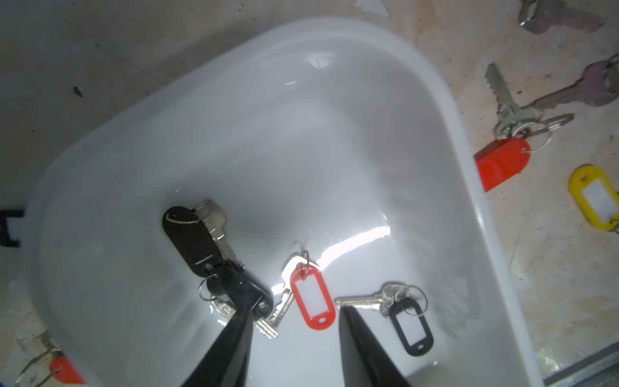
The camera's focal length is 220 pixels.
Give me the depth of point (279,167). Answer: Point (279,167) sits about 13.6 centimetres away.
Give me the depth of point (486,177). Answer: Point (486,177) sits about 14.3 centimetres away.
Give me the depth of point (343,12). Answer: Point (343,12) sits about 12.7 centimetres away.
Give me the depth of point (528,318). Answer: Point (528,318) sits about 16.3 centimetres away.
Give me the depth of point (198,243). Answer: Point (198,243) sits about 13.3 centimetres away.
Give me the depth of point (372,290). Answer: Point (372,290) sits about 15.3 centimetres away.
